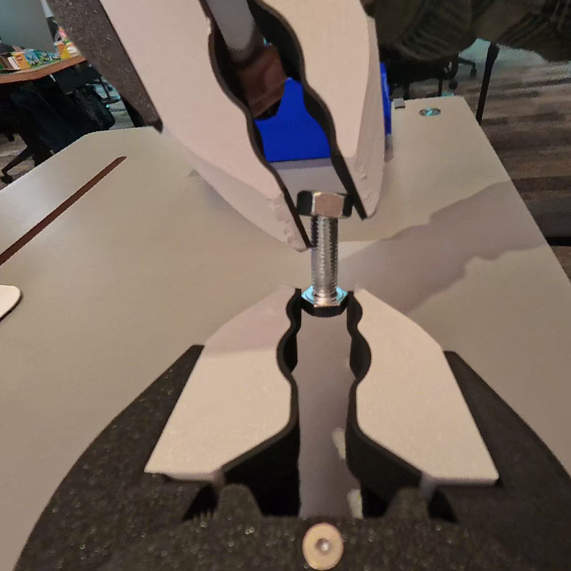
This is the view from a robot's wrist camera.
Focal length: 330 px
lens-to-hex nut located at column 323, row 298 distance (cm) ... 12.3
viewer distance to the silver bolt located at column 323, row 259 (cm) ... 11.7
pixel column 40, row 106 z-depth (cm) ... 263.5
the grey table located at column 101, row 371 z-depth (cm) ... 27.5
